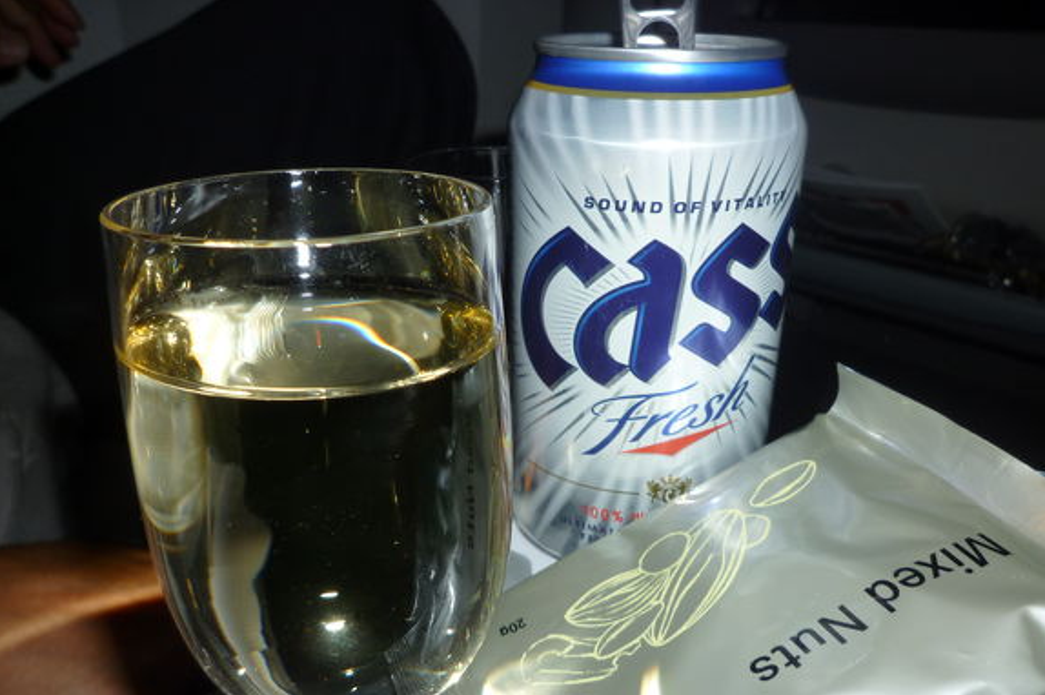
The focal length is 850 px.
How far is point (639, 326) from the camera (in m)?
0.178
